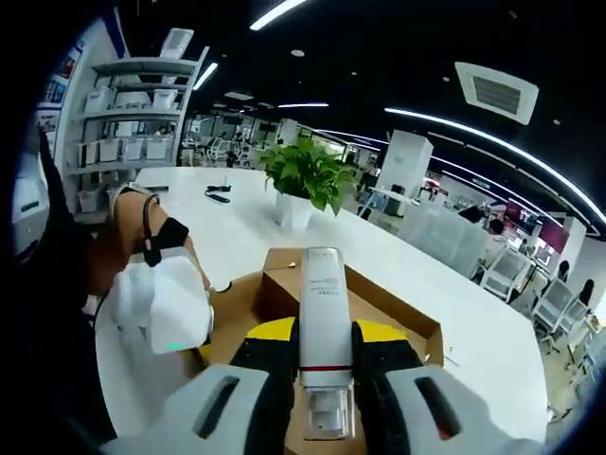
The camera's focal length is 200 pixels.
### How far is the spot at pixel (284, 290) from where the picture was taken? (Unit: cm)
28.9 centimeters

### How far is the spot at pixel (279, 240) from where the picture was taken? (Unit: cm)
63.0 centimeters

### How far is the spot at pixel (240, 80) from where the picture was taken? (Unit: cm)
351.4 centimeters

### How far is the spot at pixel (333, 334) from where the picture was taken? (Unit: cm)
9.2 centimeters

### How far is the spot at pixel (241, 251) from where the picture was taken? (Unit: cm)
51.2 centimeters

